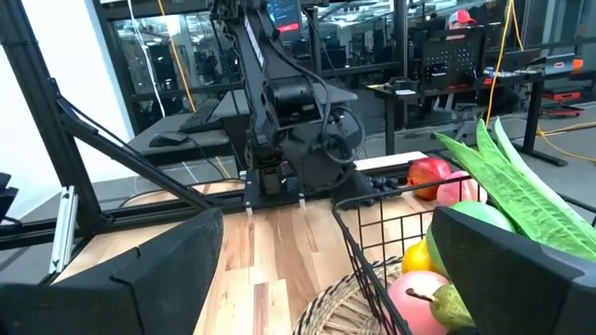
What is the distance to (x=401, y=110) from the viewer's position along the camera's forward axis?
3453mm

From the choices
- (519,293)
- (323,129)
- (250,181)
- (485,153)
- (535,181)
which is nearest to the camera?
(519,293)

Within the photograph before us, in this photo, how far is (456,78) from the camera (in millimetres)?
2089

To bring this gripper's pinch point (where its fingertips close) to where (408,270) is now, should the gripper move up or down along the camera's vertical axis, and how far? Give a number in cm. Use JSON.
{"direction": "down", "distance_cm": 9.6}

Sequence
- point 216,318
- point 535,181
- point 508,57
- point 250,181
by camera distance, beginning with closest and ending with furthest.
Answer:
point 535,181 < point 216,318 < point 250,181 < point 508,57

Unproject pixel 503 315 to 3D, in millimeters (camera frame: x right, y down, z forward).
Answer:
(50, 37, 74)

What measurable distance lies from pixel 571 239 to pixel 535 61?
9.112 feet

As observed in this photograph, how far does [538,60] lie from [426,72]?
1037mm

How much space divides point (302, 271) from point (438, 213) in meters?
0.344

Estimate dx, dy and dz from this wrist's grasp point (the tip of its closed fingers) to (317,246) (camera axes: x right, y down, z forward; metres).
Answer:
(0.010, 0.105, 0.360)

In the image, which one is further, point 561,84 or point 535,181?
point 561,84

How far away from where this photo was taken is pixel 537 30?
3484mm

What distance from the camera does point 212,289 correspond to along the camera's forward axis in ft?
1.323

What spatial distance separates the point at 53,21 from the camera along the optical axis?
2.574 metres

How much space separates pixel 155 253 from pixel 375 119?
3.605 m

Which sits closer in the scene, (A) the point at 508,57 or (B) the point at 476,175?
(B) the point at 476,175

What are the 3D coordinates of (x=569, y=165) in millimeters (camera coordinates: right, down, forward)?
(2180, -15, 2444)

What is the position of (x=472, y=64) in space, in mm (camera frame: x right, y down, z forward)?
(1175, -714, 2080)

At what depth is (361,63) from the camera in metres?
3.453

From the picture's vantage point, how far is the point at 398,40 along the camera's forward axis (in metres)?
3.381

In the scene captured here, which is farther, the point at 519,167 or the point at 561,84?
the point at 561,84

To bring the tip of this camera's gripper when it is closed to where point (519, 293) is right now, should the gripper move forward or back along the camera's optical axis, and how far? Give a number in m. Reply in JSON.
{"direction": "back", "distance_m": 0.040}

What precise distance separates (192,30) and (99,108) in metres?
1.244

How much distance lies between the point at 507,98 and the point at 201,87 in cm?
300.6

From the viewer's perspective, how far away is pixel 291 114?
0.430m

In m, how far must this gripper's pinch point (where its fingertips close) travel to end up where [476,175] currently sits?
0.250

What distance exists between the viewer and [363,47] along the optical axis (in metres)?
3.405
